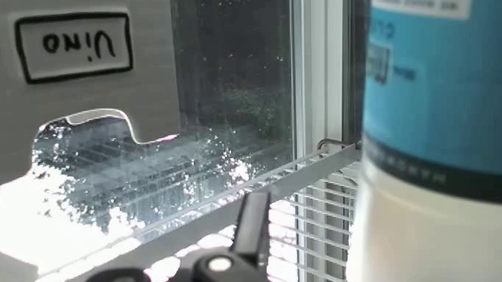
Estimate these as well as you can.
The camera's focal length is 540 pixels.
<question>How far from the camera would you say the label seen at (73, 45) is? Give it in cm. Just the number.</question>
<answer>25.0</answer>
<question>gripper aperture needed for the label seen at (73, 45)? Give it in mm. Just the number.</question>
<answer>29</answer>
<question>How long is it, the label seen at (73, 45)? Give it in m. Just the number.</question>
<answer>0.055</answer>
